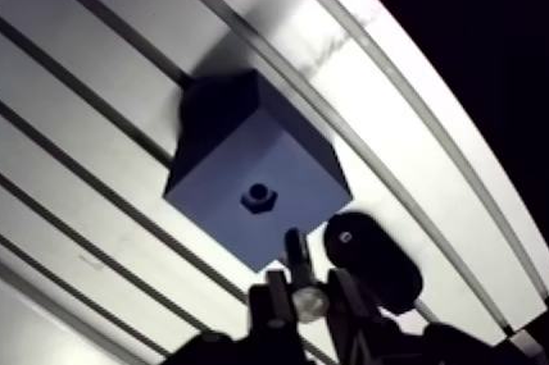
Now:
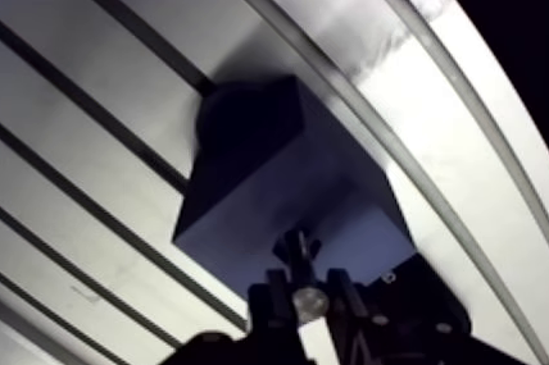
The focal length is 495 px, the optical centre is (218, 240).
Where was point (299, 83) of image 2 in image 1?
[259, 76]
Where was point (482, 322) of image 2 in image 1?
[434, 279]
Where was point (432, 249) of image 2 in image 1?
[381, 213]
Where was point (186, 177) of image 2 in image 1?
[172, 155]
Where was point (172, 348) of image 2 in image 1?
[165, 309]
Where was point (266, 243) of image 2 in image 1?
[236, 201]
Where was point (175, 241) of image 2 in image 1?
[167, 201]
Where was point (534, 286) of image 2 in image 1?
[477, 245]
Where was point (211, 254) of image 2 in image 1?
[194, 210]
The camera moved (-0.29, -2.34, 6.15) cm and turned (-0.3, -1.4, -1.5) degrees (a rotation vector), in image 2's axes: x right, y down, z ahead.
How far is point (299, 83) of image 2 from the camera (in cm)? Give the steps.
Same point in image 1: (259, 76)
Lens distortion: too large to triangulate
Estimated depth ≈ 22.0 cm
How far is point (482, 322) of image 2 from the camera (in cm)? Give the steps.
Same point in image 1: (434, 279)
Lens distortion: too large to triangulate
Estimated depth ≈ 31.1 cm
